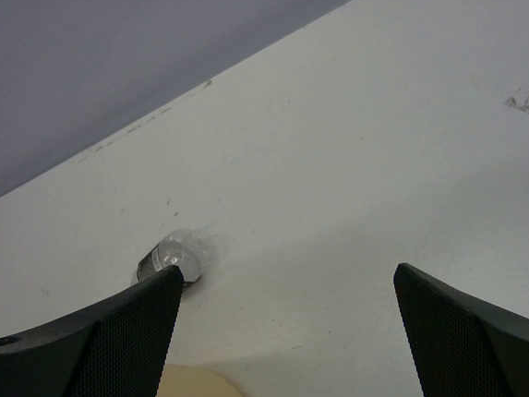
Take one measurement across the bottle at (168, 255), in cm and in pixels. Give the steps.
Real size: about 6.3 cm
Edge pixels: (147, 253), (199, 259)
Size in the image = sqrt((199 - 147)^2 + (259 - 253)^2) = 52 px
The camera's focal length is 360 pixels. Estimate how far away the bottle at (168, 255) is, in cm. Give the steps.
Depth = focal length * real size / size in the image = 360 * 6.3 / 52 = 43.6 cm
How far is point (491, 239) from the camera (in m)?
0.341
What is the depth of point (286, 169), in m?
0.458
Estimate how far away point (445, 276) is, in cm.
34.7
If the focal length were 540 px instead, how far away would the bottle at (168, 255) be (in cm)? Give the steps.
Depth = focal length * real size / size in the image = 540 * 6.3 / 52 = 65.4 cm
